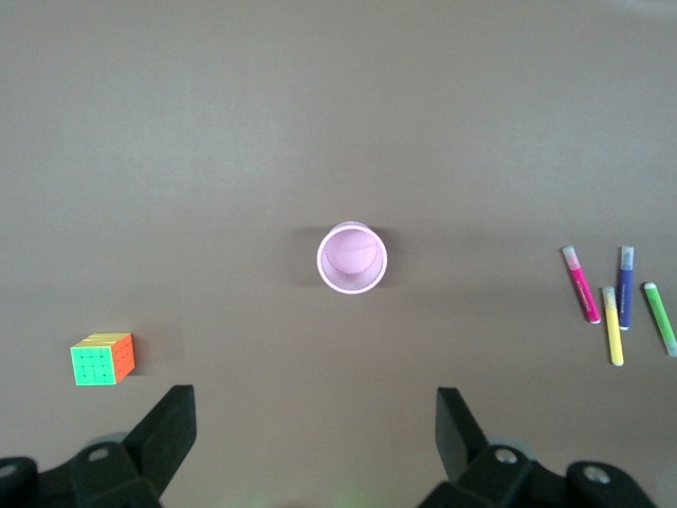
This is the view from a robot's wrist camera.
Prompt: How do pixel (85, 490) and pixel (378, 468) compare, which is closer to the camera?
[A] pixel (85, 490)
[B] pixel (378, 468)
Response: A

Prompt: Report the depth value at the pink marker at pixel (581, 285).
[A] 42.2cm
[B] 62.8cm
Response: B

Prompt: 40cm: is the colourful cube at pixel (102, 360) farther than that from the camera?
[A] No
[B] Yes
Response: B

